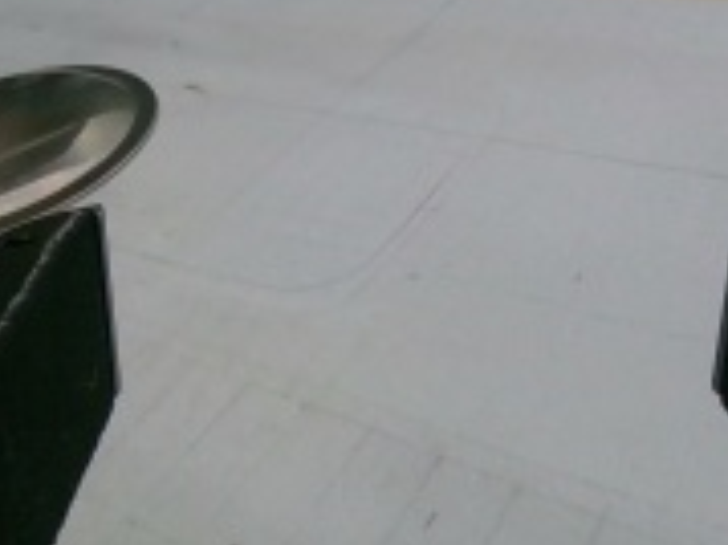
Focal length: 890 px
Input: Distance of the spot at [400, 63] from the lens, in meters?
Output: 0.374 meters
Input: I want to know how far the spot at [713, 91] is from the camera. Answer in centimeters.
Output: 31.7 centimeters
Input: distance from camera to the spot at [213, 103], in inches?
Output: 14.8 inches
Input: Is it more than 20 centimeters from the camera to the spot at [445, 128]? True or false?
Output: true
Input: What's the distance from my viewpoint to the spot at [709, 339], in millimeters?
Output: 228 millimeters
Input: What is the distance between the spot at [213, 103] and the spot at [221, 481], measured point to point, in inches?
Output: 8.0 inches
